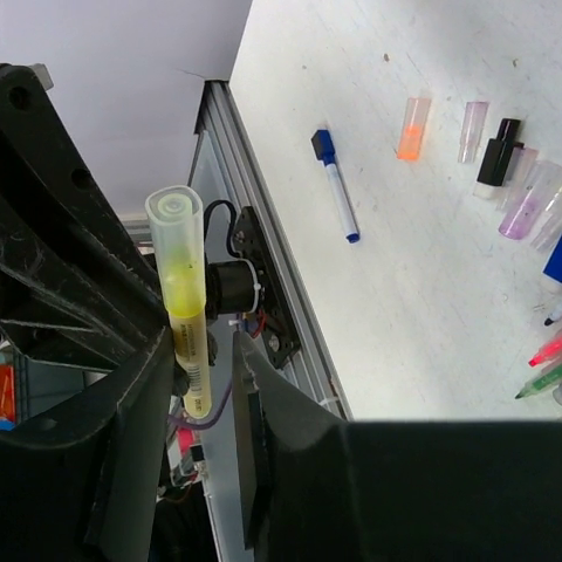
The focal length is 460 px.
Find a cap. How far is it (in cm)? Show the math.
Position in the image: (499, 151)
Endpoints: (488, 183), (510, 118)
Apparent size = sqrt((510 - 488)^2 + (183 - 118)^2) = 69 px
Physical size ≈ 3.3 cm
Depth = focal length * physical size / apparent size = 460 * 3.3 / 69 = 22.0 cm
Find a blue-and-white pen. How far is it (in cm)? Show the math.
Position in the image: (322, 143)
Endpoints: (318, 131), (352, 243)
Apparent size = sqrt((352 - 318)^2 + (243 - 131)^2) = 117 px
Physical size ≈ 10.2 cm
Depth = focal length * physical size / apparent size = 460 * 10.2 / 117 = 40.1 cm
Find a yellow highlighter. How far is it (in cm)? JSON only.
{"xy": [173, 207], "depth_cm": 11.1}
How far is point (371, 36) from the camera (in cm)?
33.3
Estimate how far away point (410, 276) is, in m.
0.32
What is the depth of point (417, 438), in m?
0.03
